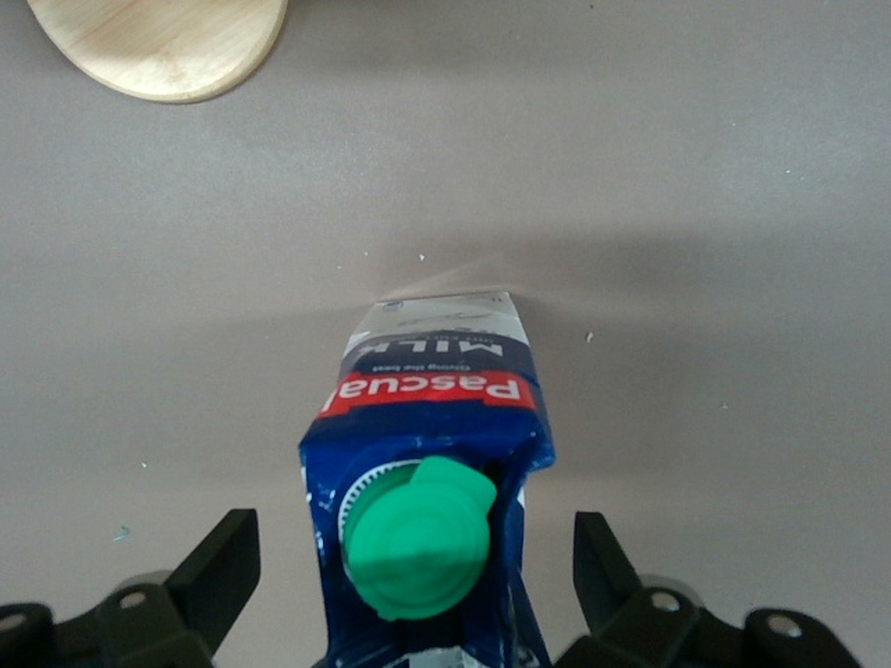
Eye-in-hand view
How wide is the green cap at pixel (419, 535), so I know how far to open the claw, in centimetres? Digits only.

3

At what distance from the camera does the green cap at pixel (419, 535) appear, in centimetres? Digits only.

11

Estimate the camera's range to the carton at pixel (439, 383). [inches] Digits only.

5

